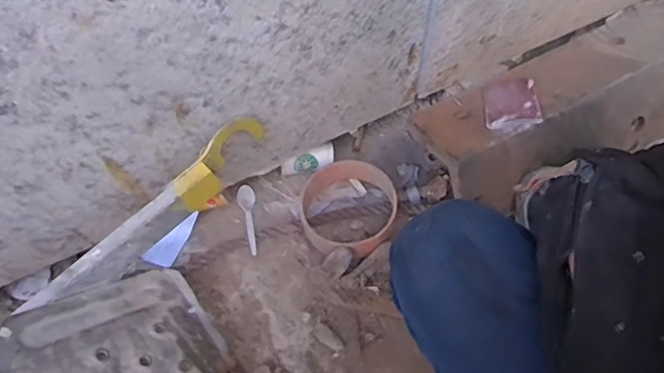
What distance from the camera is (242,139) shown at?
0.757m

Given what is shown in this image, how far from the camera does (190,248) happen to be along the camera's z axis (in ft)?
3.015

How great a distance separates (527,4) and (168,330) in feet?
2.288

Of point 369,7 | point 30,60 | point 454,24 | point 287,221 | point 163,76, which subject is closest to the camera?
point 30,60

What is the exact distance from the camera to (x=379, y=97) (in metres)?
0.836

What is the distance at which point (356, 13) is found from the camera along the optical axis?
0.645 metres

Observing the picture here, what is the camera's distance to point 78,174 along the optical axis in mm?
656

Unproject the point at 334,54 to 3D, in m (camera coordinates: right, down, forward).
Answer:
(0.003, -0.174, 0.694)

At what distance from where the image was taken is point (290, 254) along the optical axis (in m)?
0.899

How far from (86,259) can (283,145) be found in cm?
32.7

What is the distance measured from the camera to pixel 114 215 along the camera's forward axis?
769 mm

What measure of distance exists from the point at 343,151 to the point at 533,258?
58.2 centimetres

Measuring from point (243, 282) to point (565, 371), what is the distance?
22.93 inches

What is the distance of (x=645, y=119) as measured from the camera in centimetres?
85.2

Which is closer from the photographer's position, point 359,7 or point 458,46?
point 359,7

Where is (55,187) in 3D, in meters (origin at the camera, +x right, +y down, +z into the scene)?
(-0.346, 0.001, 0.659)

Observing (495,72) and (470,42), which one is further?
(495,72)

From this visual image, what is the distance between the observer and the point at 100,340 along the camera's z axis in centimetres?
62.3

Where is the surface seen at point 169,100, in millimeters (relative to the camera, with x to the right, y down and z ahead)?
(-191, -102, 621)

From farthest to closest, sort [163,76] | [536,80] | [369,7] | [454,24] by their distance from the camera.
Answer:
[536,80], [454,24], [369,7], [163,76]

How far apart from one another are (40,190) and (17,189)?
2.6cm

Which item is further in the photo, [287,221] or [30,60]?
[287,221]

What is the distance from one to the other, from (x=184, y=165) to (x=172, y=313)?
0.203 m
